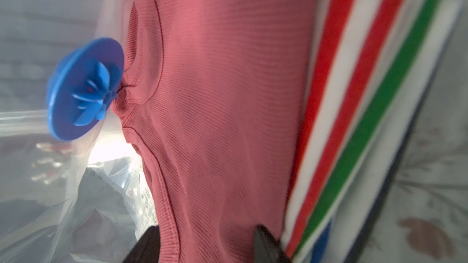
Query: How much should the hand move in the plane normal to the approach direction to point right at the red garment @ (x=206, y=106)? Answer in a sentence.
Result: The sideways and vertical offset from the gripper's axis to the red garment @ (x=206, y=106) is 0.2 centimeters to the left and 4.8 centimeters up.
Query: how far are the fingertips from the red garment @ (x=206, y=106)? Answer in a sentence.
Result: The gap between the jaw tips and the red garment @ (x=206, y=106) is about 6.3 centimeters.
